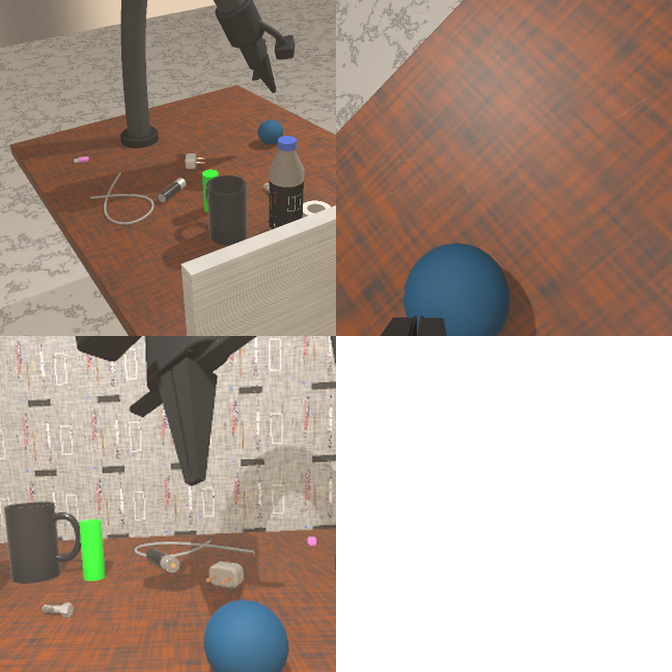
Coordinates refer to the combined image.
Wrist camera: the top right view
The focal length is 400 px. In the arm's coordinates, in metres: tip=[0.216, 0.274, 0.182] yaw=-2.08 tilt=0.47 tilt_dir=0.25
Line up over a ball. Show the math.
Ball: pixel (459, 292)
Where the gripper would land: (520, 273)
Error right in the picture ≈ -0.019 m
Error up in the picture ≈ -0.005 m
Picture right, in the arm's axes = (cos(yaw), sin(yaw)) = (cos(-2.08), sin(-2.08)) = (-0.487, -0.873)
Picture up, in the arm's axes = (-sin(yaw), cos(yaw)) = (0.873, -0.487)
Move = error right · picture right + error up · picture up = -0.019 · (-0.487, -0.873) + (-0.005) · (0.873, -0.487) = (0.005, 0.019) m
New position = tip + move = (0.216, 0.274) + (0.005, 0.019) = (0.221, 0.293) m
Distance to move = √(0.005² + 0.019²) = 0.01965 m
Lined up already (within 0.02 m)? 0.01965 < 0.02, so yes
